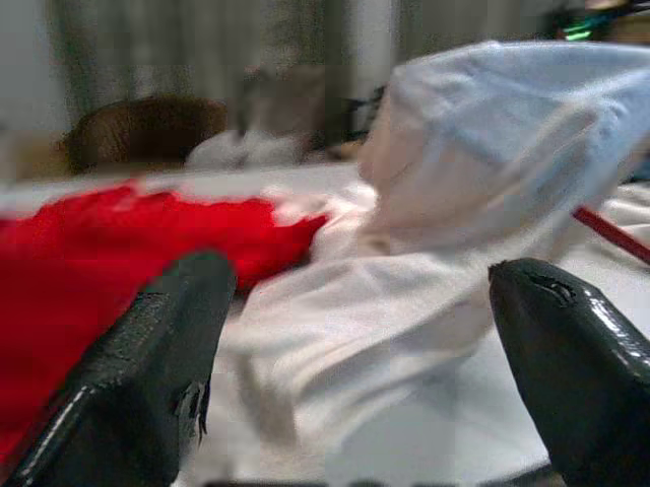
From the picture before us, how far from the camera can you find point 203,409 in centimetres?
8.5

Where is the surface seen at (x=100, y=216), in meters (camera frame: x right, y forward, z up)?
(-0.160, 0.288, 0.020)

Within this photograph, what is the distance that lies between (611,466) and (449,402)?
0.723ft

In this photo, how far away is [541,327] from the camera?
0.254 ft

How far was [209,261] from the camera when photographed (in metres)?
0.089

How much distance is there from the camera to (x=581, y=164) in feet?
0.639

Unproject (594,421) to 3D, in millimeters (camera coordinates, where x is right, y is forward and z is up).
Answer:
(42, 65, -28)

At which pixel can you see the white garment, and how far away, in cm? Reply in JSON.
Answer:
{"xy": [446, 203], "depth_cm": 25.3}

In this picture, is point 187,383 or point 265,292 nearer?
point 187,383

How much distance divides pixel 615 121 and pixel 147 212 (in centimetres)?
29.9

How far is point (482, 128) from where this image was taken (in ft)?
0.749

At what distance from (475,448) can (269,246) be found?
0.233 metres

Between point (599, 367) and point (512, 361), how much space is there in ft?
0.093

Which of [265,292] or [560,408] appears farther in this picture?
[265,292]

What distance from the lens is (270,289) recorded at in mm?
306

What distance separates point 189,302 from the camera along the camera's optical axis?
0.072 metres

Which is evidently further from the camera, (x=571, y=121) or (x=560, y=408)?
(x=571, y=121)

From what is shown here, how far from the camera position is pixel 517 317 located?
0.087 m
